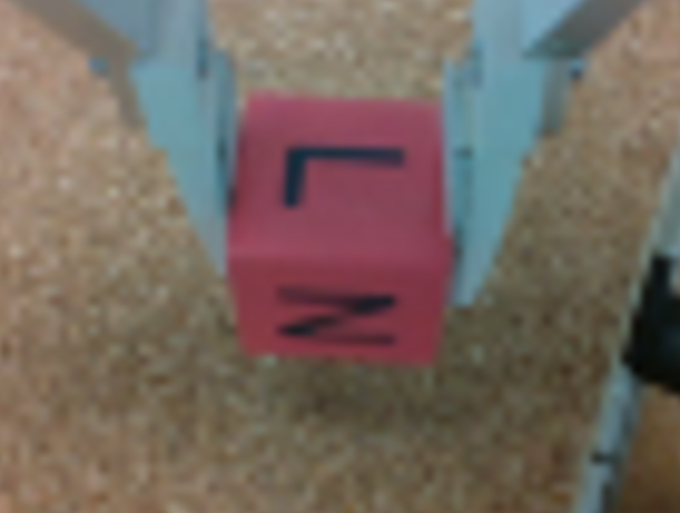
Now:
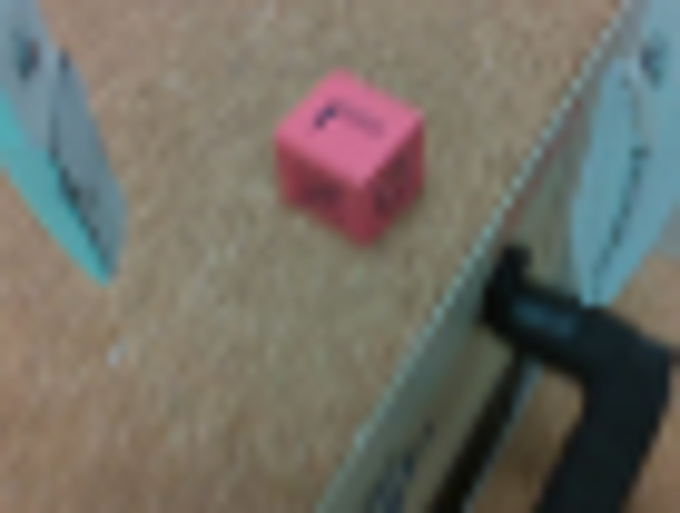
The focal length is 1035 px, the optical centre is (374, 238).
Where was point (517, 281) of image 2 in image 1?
[667, 299]
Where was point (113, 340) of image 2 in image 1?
[154, 505]
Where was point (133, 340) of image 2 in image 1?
[182, 500]
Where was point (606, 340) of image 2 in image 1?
out of view
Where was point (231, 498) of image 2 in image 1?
out of view
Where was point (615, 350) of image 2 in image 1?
out of view
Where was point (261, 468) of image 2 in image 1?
out of view
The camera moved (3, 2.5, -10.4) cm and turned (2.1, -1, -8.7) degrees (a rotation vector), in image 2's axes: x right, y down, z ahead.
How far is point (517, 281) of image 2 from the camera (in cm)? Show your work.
In image 1: (667, 299)
Lens distortion: small
Without the rotation = (667, 299) rotated by (-2.1, 1, 8.7) degrees = (672, 383)
Disparity in x = 672 − 517 = 155 px
Pixels from centre = 672 − 374 = 298 px
Depth = (focal length × move right − pixels from centre × move ahead) ÷ disparity = (1035 × 3 − 298 × (-10.4)) ÷ 155 = (3105 − (-3099.2)) ÷ 155 = 6204.2 ÷ 155 = 40.0 cm
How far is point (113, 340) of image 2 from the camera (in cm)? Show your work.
In image 1: (154, 505)
Lens distortion: small
Without the rotation = (154, 505) rotated by (-2.1, 1, 8.7) degrees = (130, 509)
Disparity in y = 509 − 340 = 169 px
Pixels from centre = 509 − 238 = 271 px
Depth = (focal length × move down − pixels from centre × move ahead) ÷ disparity = (1035 × 2.5 − 271 × (-10.4)) ÷ 169 = (2587.5 − (-2818.4)) ÷ 169 = 5405.9 ÷ 169 = 32.0 cm
